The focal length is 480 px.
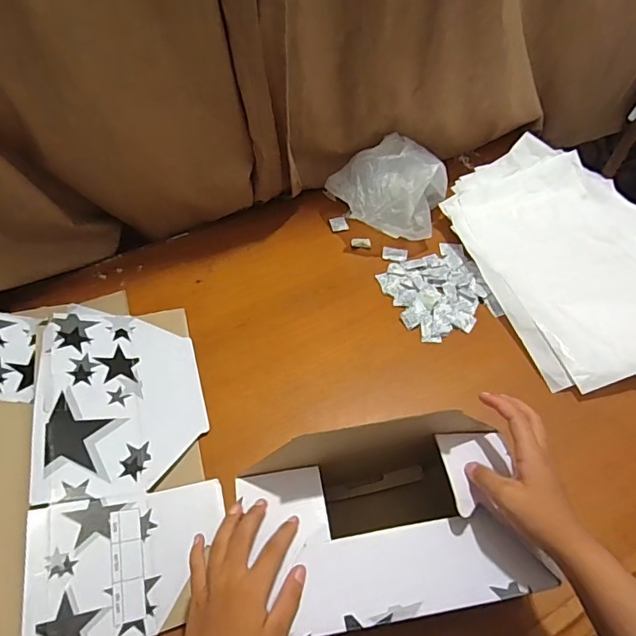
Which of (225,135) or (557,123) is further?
(557,123)

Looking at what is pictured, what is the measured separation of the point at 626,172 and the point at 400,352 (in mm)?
1445

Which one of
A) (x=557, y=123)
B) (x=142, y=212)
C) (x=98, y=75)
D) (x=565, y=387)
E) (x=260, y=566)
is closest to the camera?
(x=260, y=566)

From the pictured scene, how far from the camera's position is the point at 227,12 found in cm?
57.9

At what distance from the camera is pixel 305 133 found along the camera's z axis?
0.777 meters

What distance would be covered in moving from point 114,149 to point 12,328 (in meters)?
0.275

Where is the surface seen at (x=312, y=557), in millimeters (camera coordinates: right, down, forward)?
(-5, 219, 442)

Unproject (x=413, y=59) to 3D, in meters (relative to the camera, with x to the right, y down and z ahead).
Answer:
(0.144, -0.390, 0.729)

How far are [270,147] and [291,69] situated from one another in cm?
11.9

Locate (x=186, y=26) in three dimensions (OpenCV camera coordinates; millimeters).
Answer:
(-158, -351, 581)

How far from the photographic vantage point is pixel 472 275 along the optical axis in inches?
30.06

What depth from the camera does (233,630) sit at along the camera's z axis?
377mm

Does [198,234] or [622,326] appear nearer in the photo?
[622,326]

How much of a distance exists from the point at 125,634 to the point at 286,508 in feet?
0.678

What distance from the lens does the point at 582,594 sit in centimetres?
38.4

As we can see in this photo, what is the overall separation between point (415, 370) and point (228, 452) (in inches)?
11.07

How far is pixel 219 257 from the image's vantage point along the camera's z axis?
0.819m

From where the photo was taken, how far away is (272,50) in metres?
0.608

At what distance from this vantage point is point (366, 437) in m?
0.494

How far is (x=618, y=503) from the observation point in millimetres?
569

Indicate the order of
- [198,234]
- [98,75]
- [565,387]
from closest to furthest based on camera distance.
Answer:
1. [98,75]
2. [565,387]
3. [198,234]
